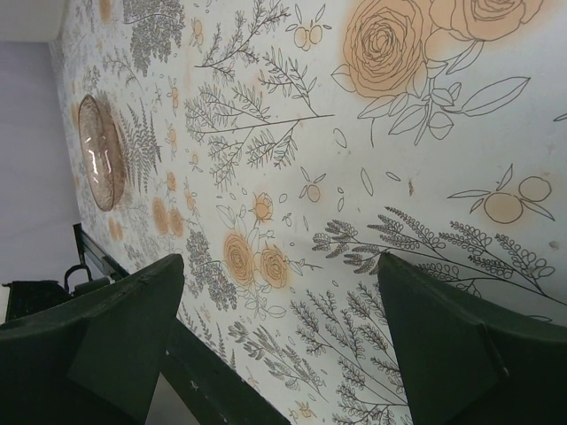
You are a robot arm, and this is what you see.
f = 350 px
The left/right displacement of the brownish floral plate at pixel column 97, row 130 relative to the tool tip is 24 cm to the left.
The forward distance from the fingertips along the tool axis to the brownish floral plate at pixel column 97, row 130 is 28 cm.
